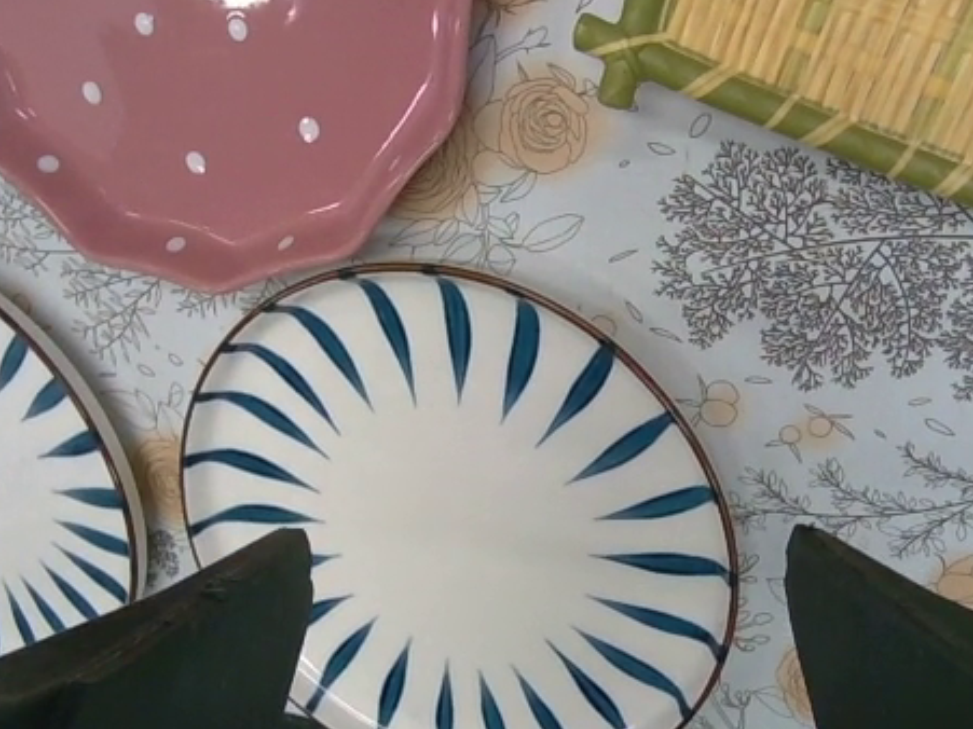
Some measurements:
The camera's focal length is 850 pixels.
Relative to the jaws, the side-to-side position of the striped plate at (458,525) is 33 millimetres to the left.
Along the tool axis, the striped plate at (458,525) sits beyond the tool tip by 84 millimetres.
